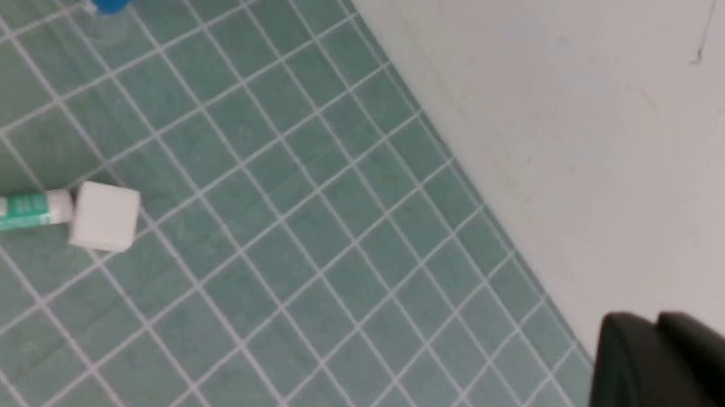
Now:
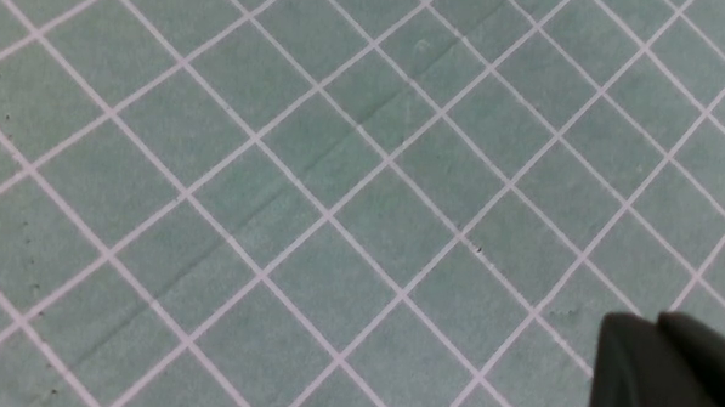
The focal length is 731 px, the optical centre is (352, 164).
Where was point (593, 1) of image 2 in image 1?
[204, 301]
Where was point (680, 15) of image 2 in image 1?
[282, 310]
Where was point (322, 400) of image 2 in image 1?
out of view
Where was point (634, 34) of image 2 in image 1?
[235, 332]
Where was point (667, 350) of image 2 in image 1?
on the gripper
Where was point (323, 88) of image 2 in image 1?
out of view
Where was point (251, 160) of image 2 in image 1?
out of view
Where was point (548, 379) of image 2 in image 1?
out of view
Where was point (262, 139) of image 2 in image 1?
out of view
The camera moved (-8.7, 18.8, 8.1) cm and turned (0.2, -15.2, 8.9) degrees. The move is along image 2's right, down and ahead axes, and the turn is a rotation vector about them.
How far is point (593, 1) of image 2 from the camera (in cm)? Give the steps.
Match in image 1: (204, 301)
Lens distortion: small
Corrected for the turn = (204, 301) rotated by (-0.2, 15.2, -8.9) degrees = (422, 308)
Shift in y = 308 − 1 = 307 px
Pixels from centre = 308 − 164 = 144 px
Depth = (focal length × move down − pixels from centre × move ahead) / shift = (731 × 18.8 − 144 × 8.1) / 307 = (13742.8 − 1166.4) / 307 = 12576.4 / 307 = 41.0 cm
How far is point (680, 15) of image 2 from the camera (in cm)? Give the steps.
Match in image 1: (282, 310)
Lens distortion: small
Corrected for the turn = (282, 310) rotated by (-0.2, 15.2, -8.9) degrees = (501, 309)
Shift in y = 309 − 15 = 294 px
Pixels from centre = 309 − 164 = 145 px
Depth = (focal length × move down − pixels from centre × move ahead) / shift = (731 × 18.8 − 145 × 8.1) / 294 = (13742.8 − 1174.5) / 294 = 12568.3 / 294 = 42.7 cm
